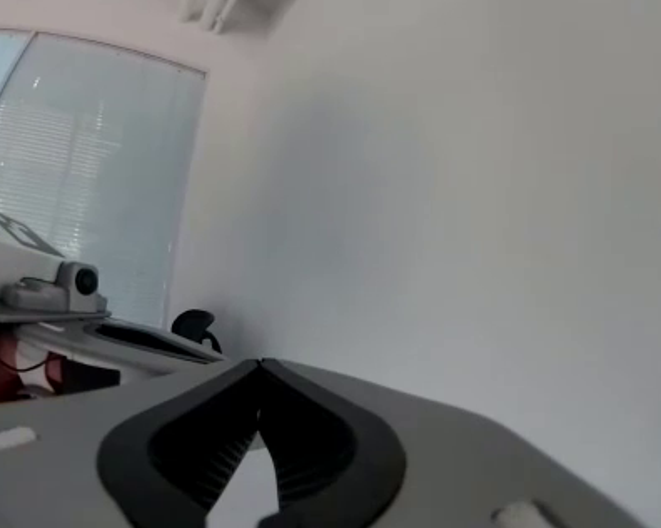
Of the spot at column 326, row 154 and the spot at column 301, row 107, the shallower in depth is the spot at column 326, row 154.
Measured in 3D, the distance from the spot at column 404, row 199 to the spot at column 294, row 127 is 70.0 centimeters.
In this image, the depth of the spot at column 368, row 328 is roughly 60.2 centimeters.
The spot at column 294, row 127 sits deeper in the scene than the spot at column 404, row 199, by 43.0 centimeters.
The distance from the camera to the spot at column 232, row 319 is 123.3 centimeters.
